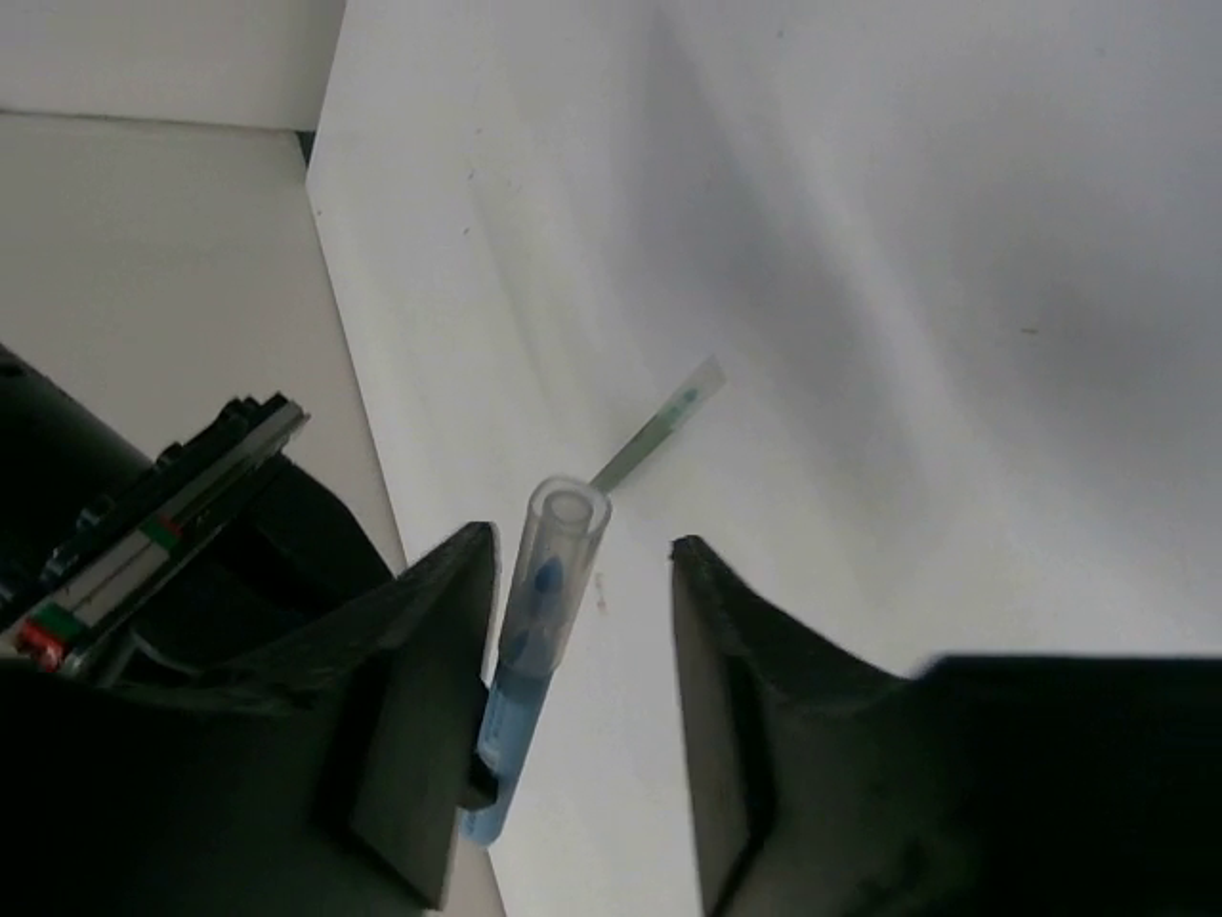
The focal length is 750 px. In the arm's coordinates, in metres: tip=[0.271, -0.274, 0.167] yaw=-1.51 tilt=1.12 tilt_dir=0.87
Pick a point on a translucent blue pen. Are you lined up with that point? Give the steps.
Translucent blue pen: at (545, 568)
Going straight down, the gripper lands at: (1002, 463)
Error right in the image ≈ 0.009 m (measured in the arm's xy plane; from this camera angle, the point appears left of the landing spot)
Error up in the image ≈ 0.000 m
Image right, in the arm's axes = (cos(yaw), sin(yaw)) = (cos(-1.51), sin(-1.51)) = (0.061, -0.998)
Image up, in the arm's axes = (-sin(yaw), cos(yaw)) = (0.998, 0.061)
Move = error right · image right + error up · image up = 0.009 · (0.061, -0.998) + 0.000 · (0.998, 0.061) = (0.001, -0.009) m
Goal = tip + move = (0.271, -0.274) + (0.001, -0.009) = (0.272, -0.283) m
Length of the move = √(0.001² + (-0.009)²) = 0.009 m
Lined up (within 0.02 m)? 0.009 < 0.02, so yes
